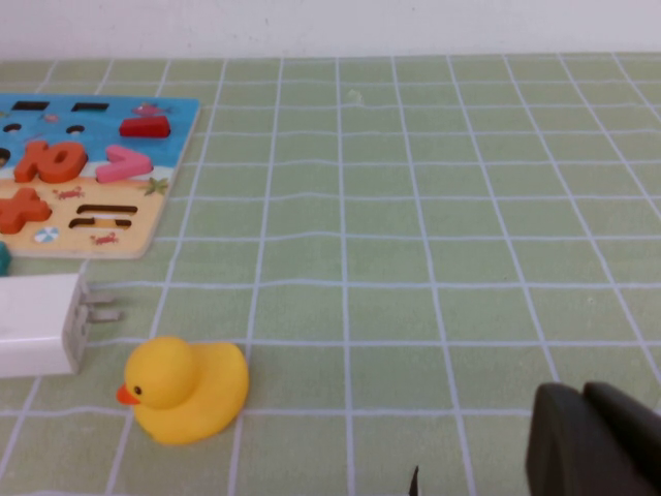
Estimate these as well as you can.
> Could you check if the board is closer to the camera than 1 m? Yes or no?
Yes
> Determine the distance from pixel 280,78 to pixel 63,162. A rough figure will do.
0.21 m
